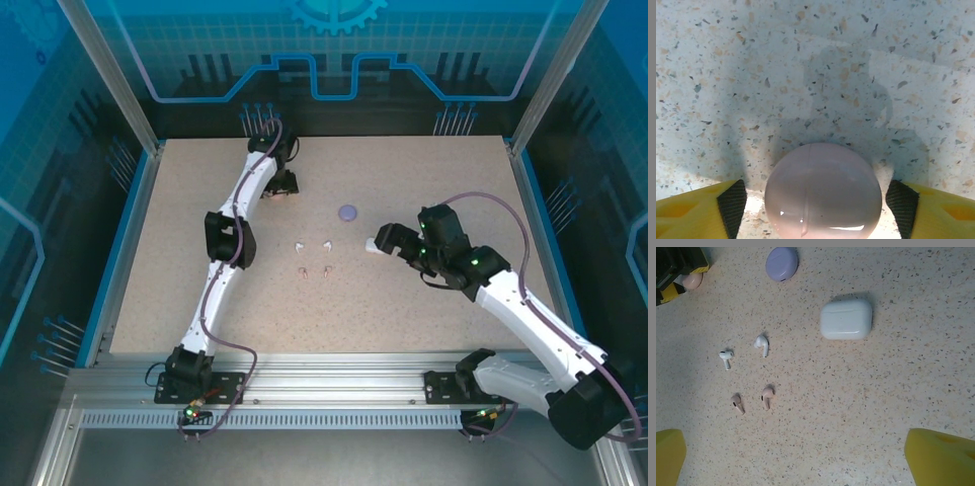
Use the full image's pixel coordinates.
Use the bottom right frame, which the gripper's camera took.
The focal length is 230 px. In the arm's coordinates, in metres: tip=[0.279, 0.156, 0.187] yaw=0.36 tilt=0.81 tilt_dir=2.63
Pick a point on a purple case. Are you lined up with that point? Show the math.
Purple case: pixel (781, 262)
Spot straight below the gripper: (888, 406)
Offset right in the image: about -0.119 m
Offset up in the image: about 0.188 m
Image right, in the arm's axes = (cos(yaw), sin(yaw)) = (cos(0.36), sin(0.36)) = (0.936, 0.352)
Image up, in the arm's axes = (-sin(yaw), cos(yaw)) = (-0.352, 0.936)
Move = offset right * image right + offset up * image up = -0.119 * (0.936, 0.352) + 0.188 * (-0.352, 0.936) = (-0.178, 0.134) m
Target = tip + move = (0.279, 0.156) + (-0.178, 0.134) = (0.101, 0.290) m
Length of the move = sqrt((-0.178)^2 + 0.134^2) = 0.223 m
Lined up (within 0.02 m)? 0.223 >= 0.02, so no
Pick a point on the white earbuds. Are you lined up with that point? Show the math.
White earbuds: pixel (761, 340)
Spot straight below the gripper: (888, 406)
Offset right in the image: about -0.164 m
Offset up in the image: about 0.087 m
Image right, in the arm's axes = (cos(yaw), sin(yaw)) = (cos(0.36), sin(0.36)) = (0.936, 0.352)
Image up, in the arm's axes = (-sin(yaw), cos(yaw)) = (-0.352, 0.936)
Move = offset right * image right + offset up * image up = -0.164 * (0.936, 0.352) + 0.087 * (-0.352, 0.936) = (-0.184, 0.024) m
Target = tip + move = (0.279, 0.156) + (-0.184, 0.024) = (0.095, 0.180) m
Length of the move = sqrt((-0.184)^2 + 0.024^2) = 0.186 m
Lined up (within 0.02 m)? 0.186 >= 0.02, so no
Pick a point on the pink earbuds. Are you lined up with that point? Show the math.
Pink earbuds: pixel (768, 396)
Spot straight below the gripper: (888, 406)
Offset right in the image: about -0.156 m
Offset up in the image: about 0.008 m
Image right, in the arm's axes = (cos(yaw), sin(yaw)) = (cos(0.36), sin(0.36)) = (0.936, 0.352)
Image up, in the arm's axes = (-sin(yaw), cos(yaw)) = (-0.352, 0.936)
Move = offset right * image right + offset up * image up = -0.156 * (0.936, 0.352) + 0.008 * (-0.352, 0.936) = (-0.149, -0.047) m
Target = tip + move = (0.279, 0.156) + (-0.149, -0.047) = (0.130, 0.109) m
Length of the move = sqrt((-0.149)^2 + (-0.047)^2) = 0.156 m
Lined up (within 0.02 m)? 0.156 >= 0.02, so no
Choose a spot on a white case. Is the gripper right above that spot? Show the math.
White case: pixel (847, 319)
Spot straight below the gripper: (888, 406)
Offset right in the image: about -0.032 m
Offset up in the image: about 0.094 m
Image right, in the arm's axes = (cos(yaw), sin(yaw)) = (cos(0.36), sin(0.36)) = (0.936, 0.352)
Image up, in the arm's axes = (-sin(yaw), cos(yaw)) = (-0.352, 0.936)
Move = offset right * image right + offset up * image up = -0.032 * (0.936, 0.352) + 0.094 * (-0.352, 0.936) = (-0.063, 0.077) m
Target = tip + move = (0.279, 0.156) + (-0.063, 0.077) = (0.216, 0.233) m
Length of the move = sqrt((-0.063)^2 + 0.077^2) = 0.099 m
Lined up (within 0.02 m)? 0.099 >= 0.02, so no
